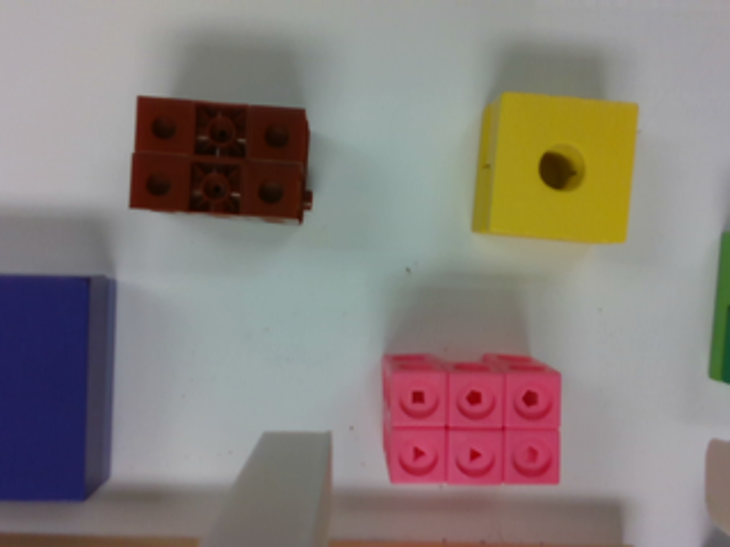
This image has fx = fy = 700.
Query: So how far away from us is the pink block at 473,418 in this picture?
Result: 0.244m
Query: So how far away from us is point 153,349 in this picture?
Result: 0.276m
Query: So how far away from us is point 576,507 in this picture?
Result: 0.286m
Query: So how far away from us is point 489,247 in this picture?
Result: 0.281m
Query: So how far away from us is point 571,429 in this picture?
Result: 0.285m
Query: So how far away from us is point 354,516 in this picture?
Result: 0.281m
